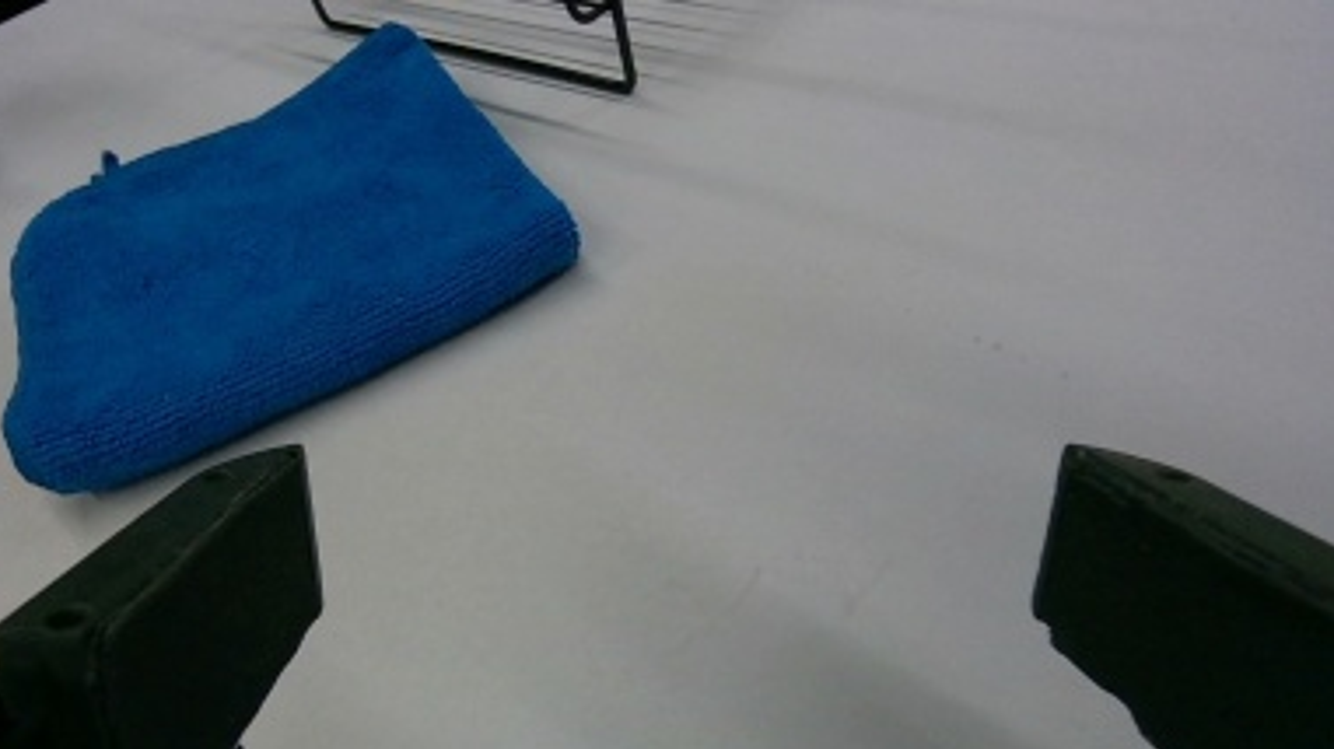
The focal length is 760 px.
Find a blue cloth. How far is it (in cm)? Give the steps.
Position in the image: (267, 257)
Edges: (19, 372), (502, 143)
Size in the image = √((502 - 19)² + (372 - 143)²) = 535 px
True size ≈ 15.8 cm
Distance from the camera = focal length × true size / size in the image = 760 × 15.8 / 535 = 22.4 cm
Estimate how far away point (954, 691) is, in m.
0.131
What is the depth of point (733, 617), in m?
0.147
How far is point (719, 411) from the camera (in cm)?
17.9
